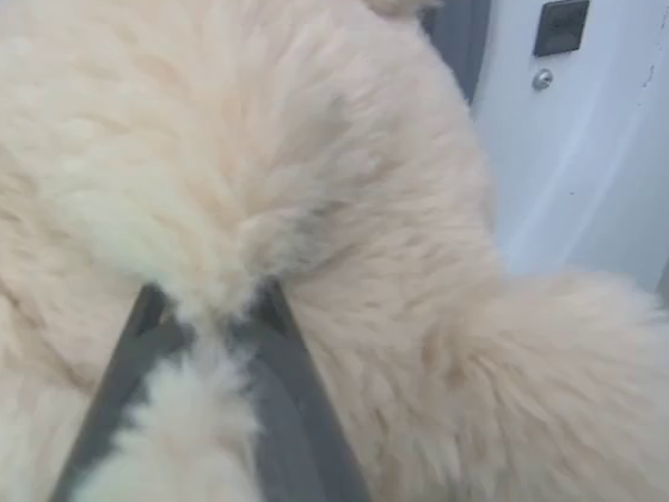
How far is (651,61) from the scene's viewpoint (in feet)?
0.870

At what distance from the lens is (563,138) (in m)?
0.290

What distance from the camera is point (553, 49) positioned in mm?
260

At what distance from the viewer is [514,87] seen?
263 mm

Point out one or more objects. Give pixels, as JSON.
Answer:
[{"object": "plush laundry", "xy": [186, 106]}]

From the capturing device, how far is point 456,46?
24.0cm

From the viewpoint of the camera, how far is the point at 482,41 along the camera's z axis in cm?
24.1

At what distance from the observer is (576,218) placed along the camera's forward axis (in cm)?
30.4
